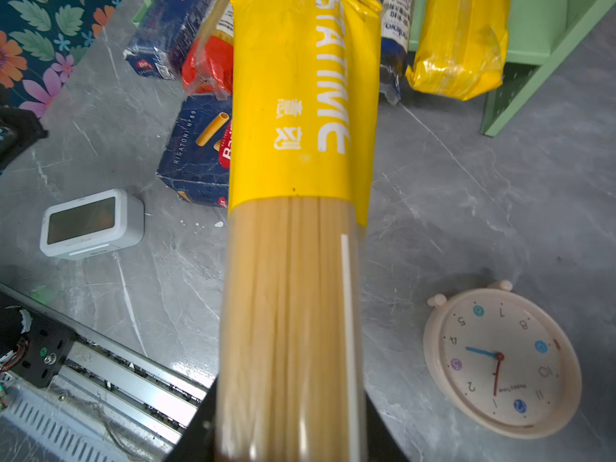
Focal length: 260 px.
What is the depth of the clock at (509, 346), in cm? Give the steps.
Physical size ~ 12.5 cm
Endpoints: (459, 407), (541, 309)
Apparent size = sqrt((541 - 459)**2 + (407 - 309)**2) = 128 px
Distance = focal length * physical size / apparent size = 260 * 12.5 / 128 = 25.4 cm
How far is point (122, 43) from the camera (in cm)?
58.4
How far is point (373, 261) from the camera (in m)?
0.337
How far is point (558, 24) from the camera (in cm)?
25.5
